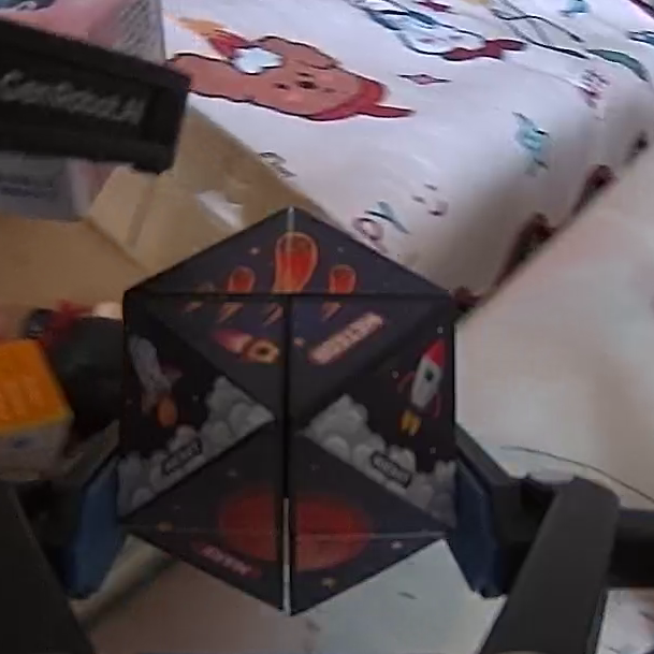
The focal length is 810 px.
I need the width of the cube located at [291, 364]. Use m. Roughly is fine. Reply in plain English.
The width of the cube located at [291, 364] is 0.05m.
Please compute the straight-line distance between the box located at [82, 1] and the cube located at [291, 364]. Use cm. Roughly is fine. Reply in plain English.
The vector from the box located at [82, 1] to the cube located at [291, 364] has a length of 13cm.
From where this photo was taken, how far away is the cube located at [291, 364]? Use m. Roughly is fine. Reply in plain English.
Along the camera's viewing axis, the cube located at [291, 364] is 0.11m out.
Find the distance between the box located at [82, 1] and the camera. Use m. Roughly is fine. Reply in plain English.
The camera sees the box located at [82, 1] at a depth of 0.20m.
